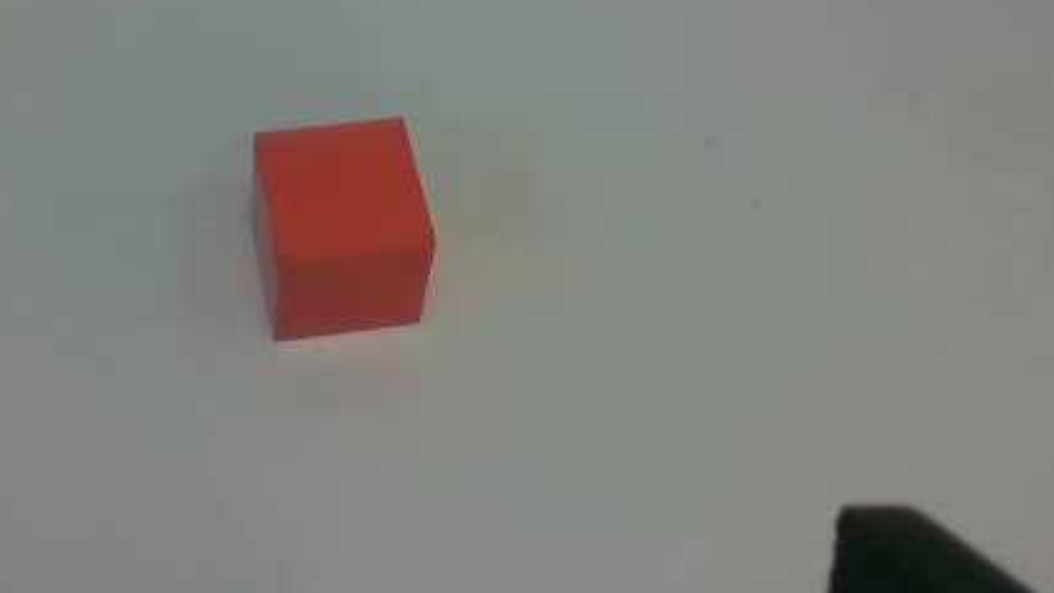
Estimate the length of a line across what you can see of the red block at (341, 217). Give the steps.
True size ≈ 5.4 cm
Edge pixels: (330, 125), (356, 329)
Size in the image = √((356 - 330)² + (329 - 125)²) = 206 px
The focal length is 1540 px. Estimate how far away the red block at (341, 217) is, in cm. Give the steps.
Depth = focal length · true size / size in the image = 1540 · 5.4 / 206 = 40.4 cm
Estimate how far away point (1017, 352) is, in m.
0.41
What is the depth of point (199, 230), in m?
0.42
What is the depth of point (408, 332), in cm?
40.7
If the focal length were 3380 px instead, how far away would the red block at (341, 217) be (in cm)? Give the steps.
Depth = focal length · true size / size in the image = 3380 · 5.4 / 206 = 88.6 cm
